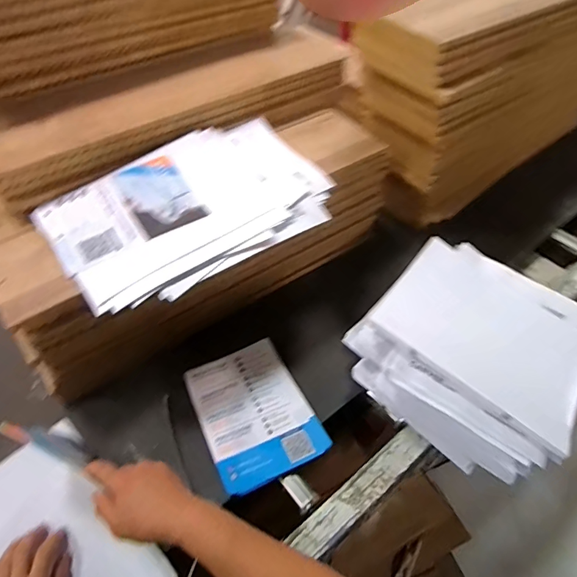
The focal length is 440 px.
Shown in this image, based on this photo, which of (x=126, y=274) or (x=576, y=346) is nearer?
(x=126, y=274)

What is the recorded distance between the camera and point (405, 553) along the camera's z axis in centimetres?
88.7

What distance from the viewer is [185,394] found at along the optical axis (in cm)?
70.2

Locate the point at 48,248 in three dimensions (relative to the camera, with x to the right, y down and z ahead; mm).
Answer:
(-336, -56, 619)

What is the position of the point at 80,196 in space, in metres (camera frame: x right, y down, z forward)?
(-0.317, -0.140, 0.672)

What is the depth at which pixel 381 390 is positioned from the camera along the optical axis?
0.65 metres

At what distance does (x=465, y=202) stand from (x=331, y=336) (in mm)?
436

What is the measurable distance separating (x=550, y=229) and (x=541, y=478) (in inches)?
39.89

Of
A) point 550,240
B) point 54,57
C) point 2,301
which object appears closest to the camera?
point 2,301

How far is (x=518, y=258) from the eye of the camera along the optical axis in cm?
98.5

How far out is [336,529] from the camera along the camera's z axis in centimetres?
58.8

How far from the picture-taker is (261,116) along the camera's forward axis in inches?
32.76

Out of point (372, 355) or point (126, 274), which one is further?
point (372, 355)

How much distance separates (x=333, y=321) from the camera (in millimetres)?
816

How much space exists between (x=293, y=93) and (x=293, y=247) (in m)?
0.30

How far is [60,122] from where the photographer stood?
0.69 m

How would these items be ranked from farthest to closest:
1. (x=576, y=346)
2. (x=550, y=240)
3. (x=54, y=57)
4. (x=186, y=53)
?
(x=550, y=240), (x=186, y=53), (x=54, y=57), (x=576, y=346)

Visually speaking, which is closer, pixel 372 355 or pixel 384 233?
pixel 372 355

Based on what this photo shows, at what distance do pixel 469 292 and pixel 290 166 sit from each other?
0.36 m

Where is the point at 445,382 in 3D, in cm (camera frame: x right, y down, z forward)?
(21.2, 12.6, 59.7)

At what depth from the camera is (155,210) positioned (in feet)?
2.16

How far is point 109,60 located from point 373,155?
1.637 ft

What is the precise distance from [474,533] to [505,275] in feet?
3.70
